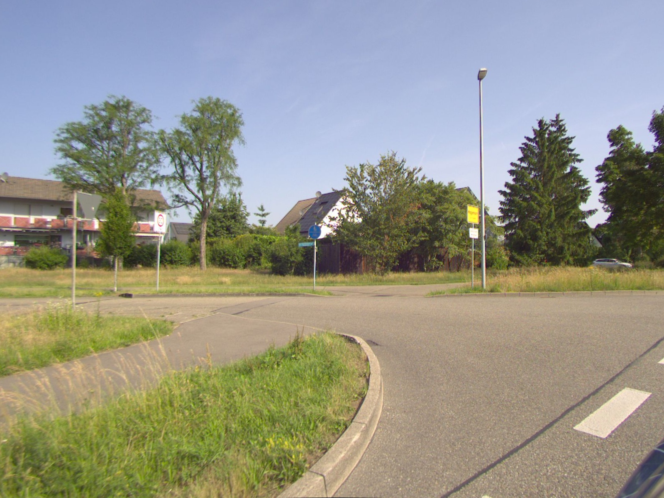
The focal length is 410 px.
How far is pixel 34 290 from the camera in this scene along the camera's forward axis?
19.1m

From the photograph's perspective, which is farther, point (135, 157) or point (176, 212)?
point (135, 157)

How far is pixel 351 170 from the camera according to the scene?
2534 centimetres

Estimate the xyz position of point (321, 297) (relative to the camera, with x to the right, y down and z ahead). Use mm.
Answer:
(-398, 1738, 15441)

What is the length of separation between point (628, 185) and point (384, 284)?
637 inches

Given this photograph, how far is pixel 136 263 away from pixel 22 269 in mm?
8674

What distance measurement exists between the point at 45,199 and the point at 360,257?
33.1m

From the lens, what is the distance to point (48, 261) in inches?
1304

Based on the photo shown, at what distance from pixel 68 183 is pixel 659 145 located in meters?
40.2

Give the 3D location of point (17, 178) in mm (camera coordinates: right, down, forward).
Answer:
(-33568, -7262, 44217)

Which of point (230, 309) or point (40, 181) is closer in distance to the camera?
point (230, 309)

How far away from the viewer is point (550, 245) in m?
39.3

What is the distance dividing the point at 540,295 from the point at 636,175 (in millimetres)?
15527

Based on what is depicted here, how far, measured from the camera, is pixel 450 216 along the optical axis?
29258 millimetres

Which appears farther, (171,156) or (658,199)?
(171,156)

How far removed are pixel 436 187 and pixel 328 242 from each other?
367 inches

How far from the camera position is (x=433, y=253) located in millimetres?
31727

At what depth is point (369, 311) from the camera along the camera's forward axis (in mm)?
11008

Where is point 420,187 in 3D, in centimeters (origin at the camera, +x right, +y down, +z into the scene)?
(594, -397, 2762)

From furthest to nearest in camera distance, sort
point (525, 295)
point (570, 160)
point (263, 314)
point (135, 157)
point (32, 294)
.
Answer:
point (570, 160)
point (135, 157)
point (32, 294)
point (525, 295)
point (263, 314)

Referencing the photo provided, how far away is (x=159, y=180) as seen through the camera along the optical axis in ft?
98.0

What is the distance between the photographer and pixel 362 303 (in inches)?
494

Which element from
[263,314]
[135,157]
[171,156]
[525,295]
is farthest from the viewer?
[135,157]
